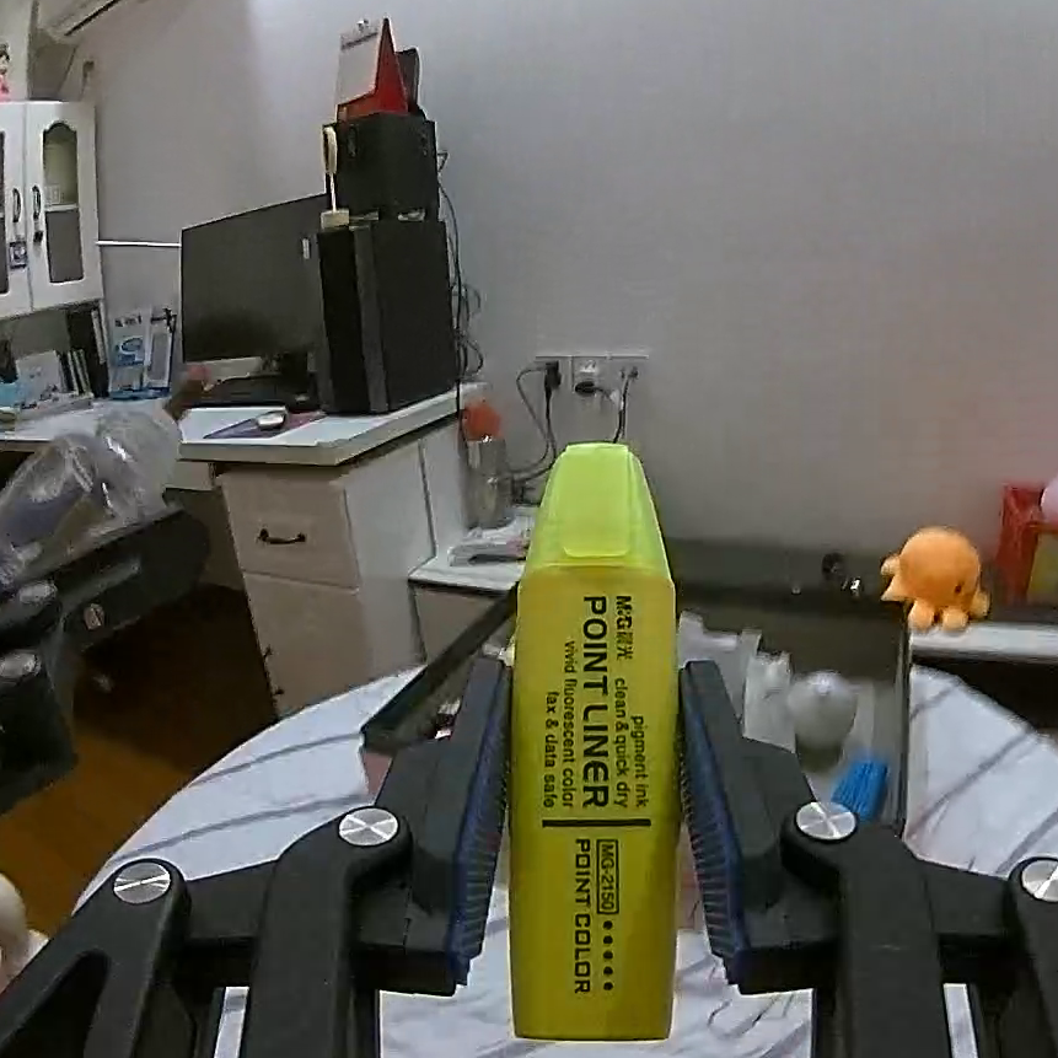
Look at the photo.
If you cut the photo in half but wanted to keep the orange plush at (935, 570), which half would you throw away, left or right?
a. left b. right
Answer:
a
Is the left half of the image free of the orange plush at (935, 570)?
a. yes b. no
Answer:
a
